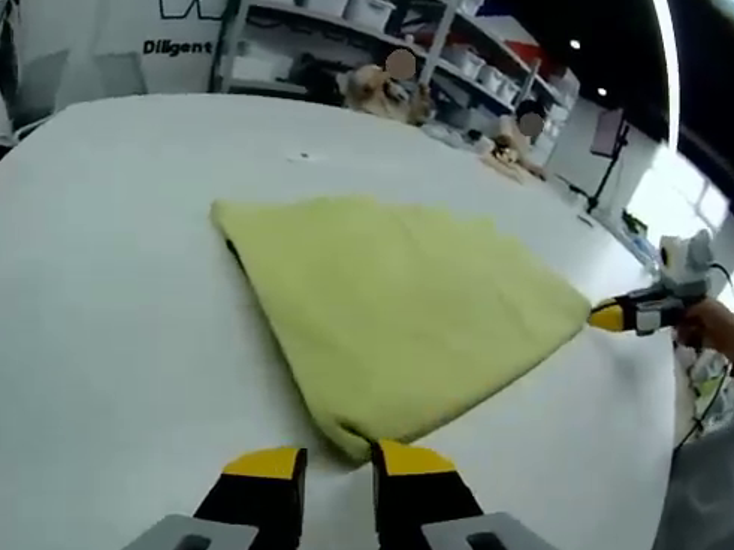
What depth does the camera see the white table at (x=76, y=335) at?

The distance between the lens and the white table at (x=76, y=335) is 4 in.

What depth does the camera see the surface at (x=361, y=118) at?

The distance between the lens and the surface at (x=361, y=118) is 35 in.

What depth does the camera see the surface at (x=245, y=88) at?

The distance between the lens and the surface at (x=245, y=88) is 64 in.

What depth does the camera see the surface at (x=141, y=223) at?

The distance between the lens and the surface at (x=141, y=223) is 8 in.

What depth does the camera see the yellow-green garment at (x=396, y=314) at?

The distance between the lens and the yellow-green garment at (x=396, y=314) is 8 in.

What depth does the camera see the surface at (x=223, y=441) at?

The distance between the lens and the surface at (x=223, y=441) is 4 in.

